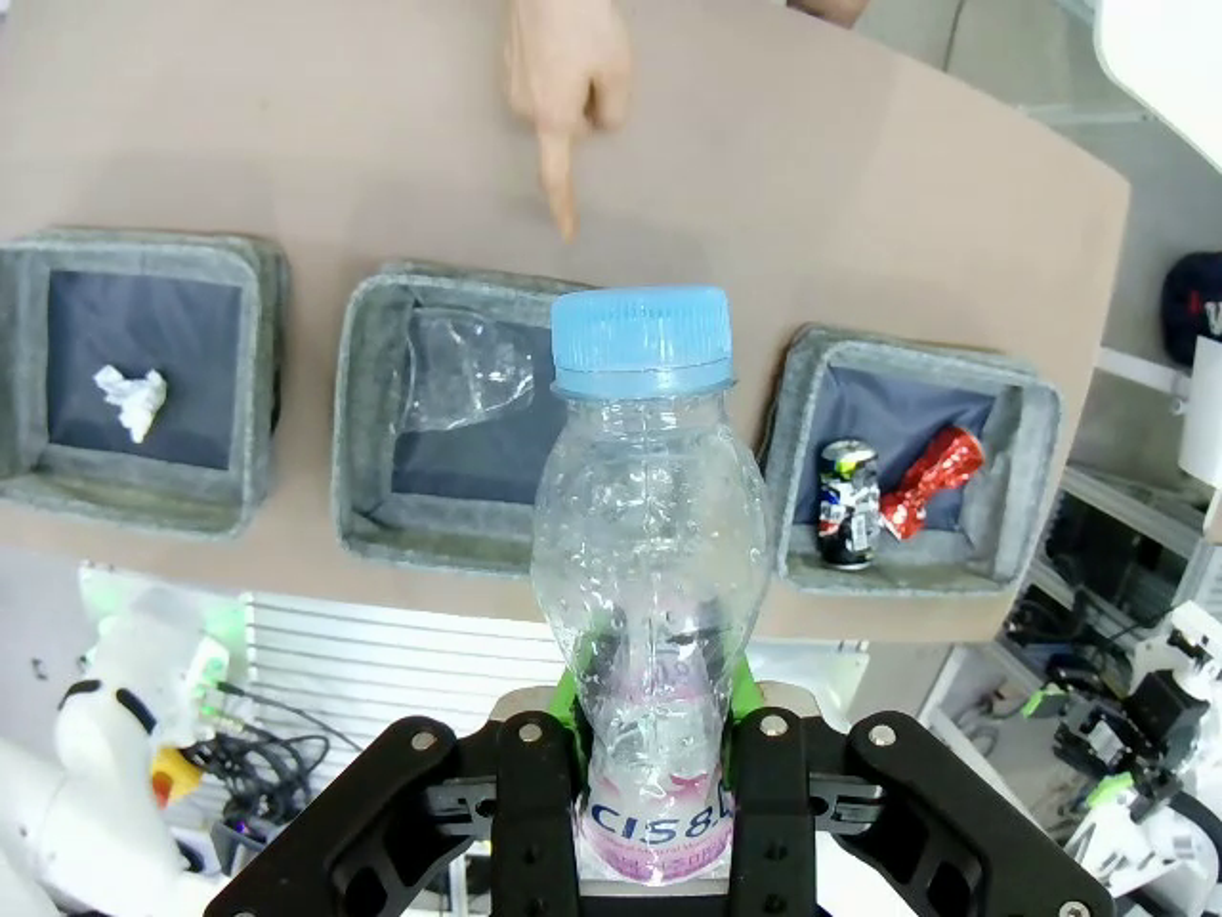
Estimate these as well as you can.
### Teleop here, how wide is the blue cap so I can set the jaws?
My estimate is 17 mm.

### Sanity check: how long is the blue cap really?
Roughly 28 mm at its longest.

